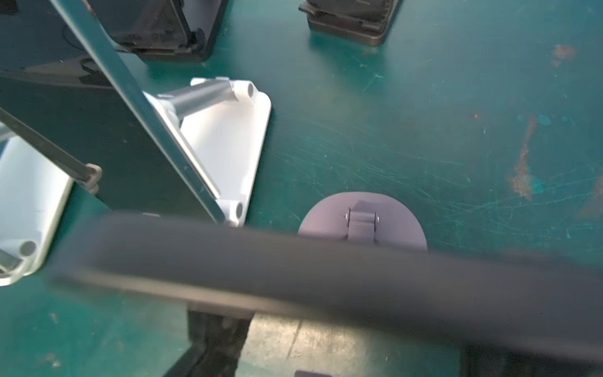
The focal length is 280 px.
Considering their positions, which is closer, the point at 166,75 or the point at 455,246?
the point at 455,246

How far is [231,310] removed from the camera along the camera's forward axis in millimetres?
68

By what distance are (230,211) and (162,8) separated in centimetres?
15.4

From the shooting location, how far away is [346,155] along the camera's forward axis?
0.639 feet

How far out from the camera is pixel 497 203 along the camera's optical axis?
0.163 m

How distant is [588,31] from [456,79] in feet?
0.364

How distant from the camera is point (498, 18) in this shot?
203 millimetres

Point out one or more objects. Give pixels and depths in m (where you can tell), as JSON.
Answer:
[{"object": "phone", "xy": [368, 279]}, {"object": "stand", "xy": [403, 220], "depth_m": 0.171}]

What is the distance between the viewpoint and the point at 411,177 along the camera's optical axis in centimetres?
18.0

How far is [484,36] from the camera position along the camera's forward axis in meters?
0.201

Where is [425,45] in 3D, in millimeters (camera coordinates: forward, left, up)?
(209, -101, 109)

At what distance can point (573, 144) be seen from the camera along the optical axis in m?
0.162

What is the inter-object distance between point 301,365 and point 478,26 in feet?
0.865

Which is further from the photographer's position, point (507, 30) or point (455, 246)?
point (507, 30)

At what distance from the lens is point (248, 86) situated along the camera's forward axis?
0.661 ft

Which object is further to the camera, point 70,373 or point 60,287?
point 60,287

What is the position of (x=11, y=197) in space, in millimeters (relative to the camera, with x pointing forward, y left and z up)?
(231, 212, -5)

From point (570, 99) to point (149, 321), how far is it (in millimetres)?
316
